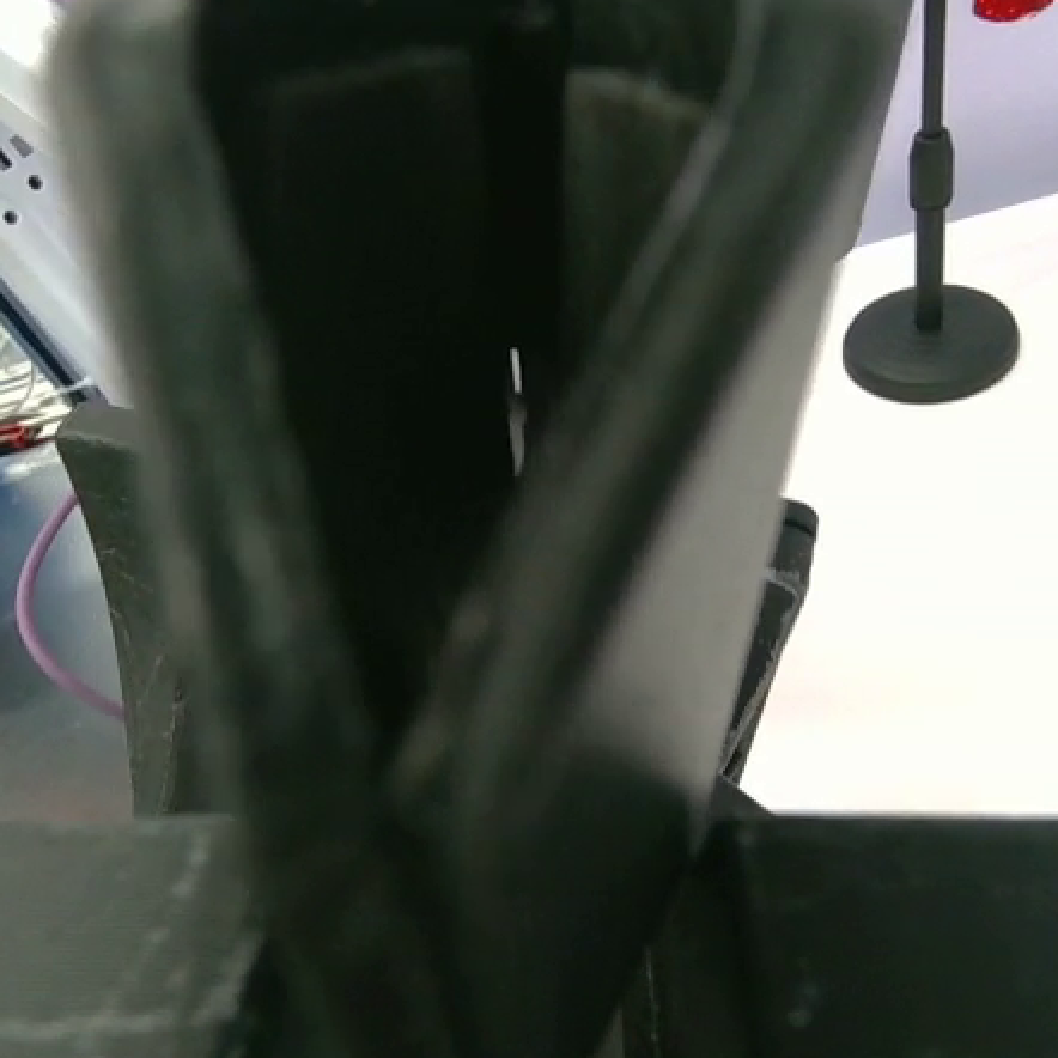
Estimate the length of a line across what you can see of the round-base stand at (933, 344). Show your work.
True size: about 10.5 cm
Edges: (847, 354), (1018, 335)
Apparent size = sqrt((1018 - 847)^2 + (354 - 335)^2) = 172 px
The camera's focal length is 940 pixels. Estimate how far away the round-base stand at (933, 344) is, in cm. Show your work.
Depth = focal length * true size / apparent size = 940 * 10.5 / 172 = 57.4 cm
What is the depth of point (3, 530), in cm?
78.2
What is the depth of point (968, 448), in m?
0.556
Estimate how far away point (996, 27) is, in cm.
66.9
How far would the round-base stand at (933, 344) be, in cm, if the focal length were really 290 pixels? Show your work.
Depth = focal length * true size / apparent size = 290 * 10.5 / 172 = 17.7 cm
